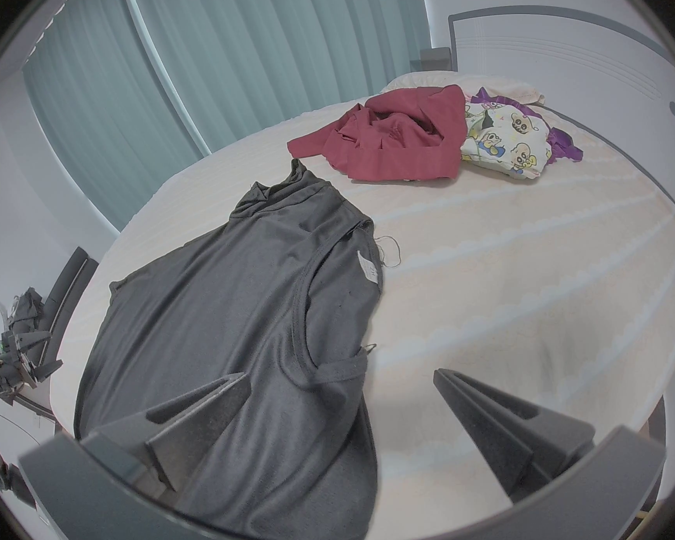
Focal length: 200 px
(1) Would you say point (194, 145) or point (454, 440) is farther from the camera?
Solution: point (194, 145)
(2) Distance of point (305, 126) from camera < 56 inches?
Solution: Yes
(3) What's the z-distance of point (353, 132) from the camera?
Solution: 12.1 inches from the camera.
